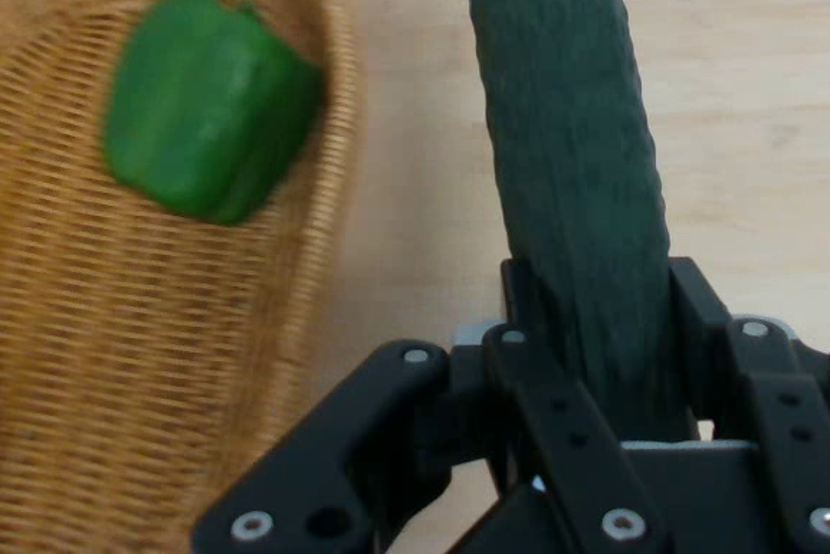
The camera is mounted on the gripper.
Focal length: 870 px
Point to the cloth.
The camera can't see the cloth from here.
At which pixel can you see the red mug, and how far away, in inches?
This image doesn't seem to have a red mug in it.
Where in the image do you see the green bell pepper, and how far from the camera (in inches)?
(207, 121), 12.3 inches
